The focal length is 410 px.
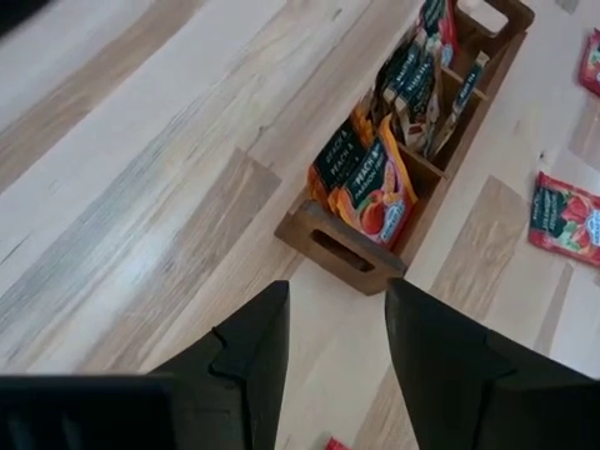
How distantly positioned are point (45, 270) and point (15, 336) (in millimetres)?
39

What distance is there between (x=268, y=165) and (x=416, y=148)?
4.11 inches

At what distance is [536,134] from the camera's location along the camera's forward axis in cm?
35.5

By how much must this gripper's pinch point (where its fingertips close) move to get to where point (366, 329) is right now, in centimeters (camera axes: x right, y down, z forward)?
(3.4, 5.0, 16.3)

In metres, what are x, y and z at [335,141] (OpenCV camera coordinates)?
(0.020, -0.047, 0.231)

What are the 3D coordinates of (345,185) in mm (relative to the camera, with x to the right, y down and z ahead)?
(24, -21, 215)

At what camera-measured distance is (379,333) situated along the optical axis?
27.3 centimetres

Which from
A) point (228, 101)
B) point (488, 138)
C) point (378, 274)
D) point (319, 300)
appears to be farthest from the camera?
point (488, 138)

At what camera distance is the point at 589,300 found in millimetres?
318

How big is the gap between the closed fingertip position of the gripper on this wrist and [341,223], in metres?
0.11

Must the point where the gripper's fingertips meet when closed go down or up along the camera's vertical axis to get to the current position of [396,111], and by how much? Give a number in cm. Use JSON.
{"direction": "up", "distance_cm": 9.0}

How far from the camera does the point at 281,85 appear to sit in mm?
310

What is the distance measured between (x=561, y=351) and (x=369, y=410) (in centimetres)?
16.0

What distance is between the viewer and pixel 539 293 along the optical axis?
0.31 metres

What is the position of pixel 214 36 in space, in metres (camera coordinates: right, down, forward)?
(-0.065, -0.143, 0.309)

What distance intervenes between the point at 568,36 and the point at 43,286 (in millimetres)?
502

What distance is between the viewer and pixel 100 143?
26.8 centimetres

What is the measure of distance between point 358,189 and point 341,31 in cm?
18.2

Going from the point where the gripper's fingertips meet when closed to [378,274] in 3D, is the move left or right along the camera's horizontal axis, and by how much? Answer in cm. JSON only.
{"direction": "right", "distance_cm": 3.5}

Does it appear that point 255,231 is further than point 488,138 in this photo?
No

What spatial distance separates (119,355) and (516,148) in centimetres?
34.3

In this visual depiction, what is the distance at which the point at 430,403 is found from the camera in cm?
7.7

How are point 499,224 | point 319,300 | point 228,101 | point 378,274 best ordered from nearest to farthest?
point 378,274 → point 319,300 → point 228,101 → point 499,224

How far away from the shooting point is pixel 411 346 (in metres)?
0.09

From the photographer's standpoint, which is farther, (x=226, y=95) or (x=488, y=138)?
(x=488, y=138)

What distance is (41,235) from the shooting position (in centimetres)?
24.4

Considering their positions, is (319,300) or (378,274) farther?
(319,300)
